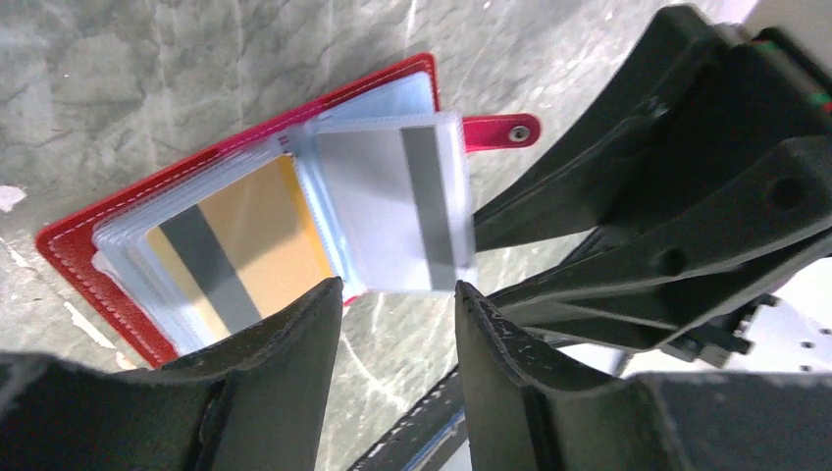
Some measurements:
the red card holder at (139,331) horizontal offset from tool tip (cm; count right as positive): -9.4
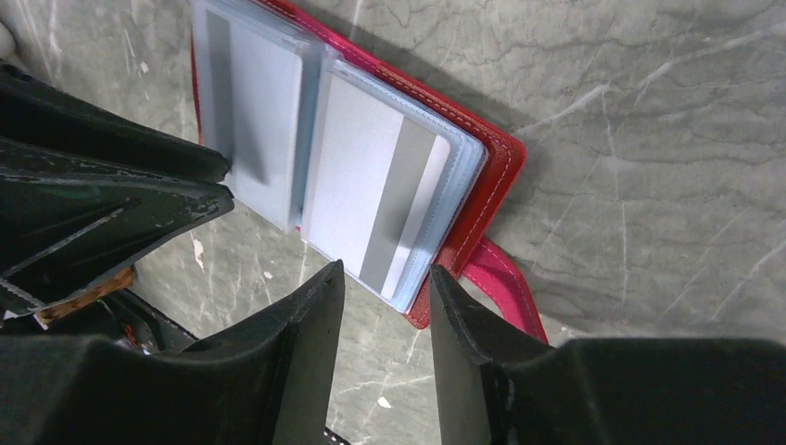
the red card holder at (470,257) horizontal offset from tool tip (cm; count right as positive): 3.2
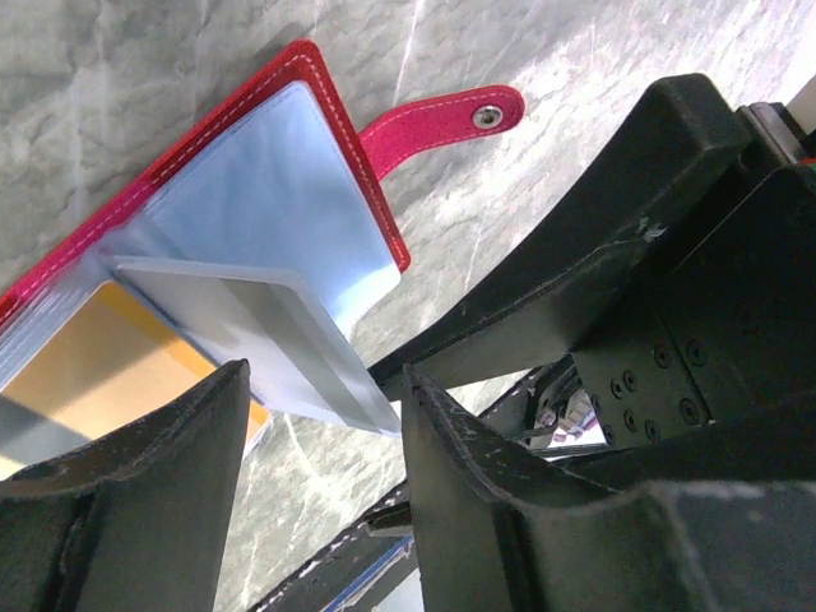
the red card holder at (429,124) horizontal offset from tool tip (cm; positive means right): 3.5
